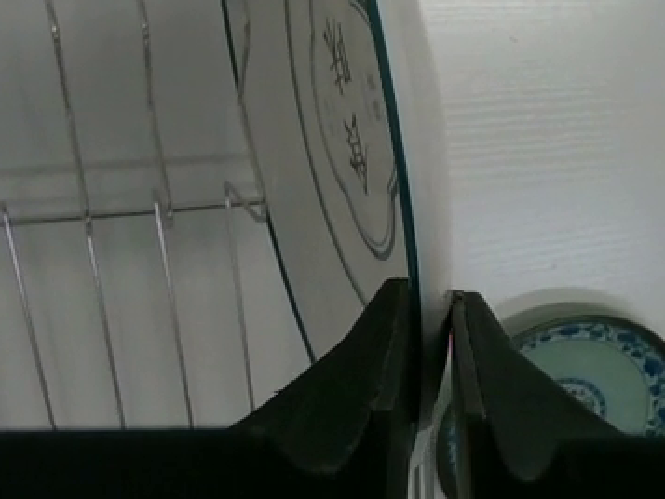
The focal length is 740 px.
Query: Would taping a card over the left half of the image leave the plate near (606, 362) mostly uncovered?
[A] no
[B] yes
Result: [B]
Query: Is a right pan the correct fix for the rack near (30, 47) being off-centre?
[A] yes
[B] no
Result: [B]
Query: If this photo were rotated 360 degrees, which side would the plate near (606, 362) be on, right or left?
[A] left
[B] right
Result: [B]
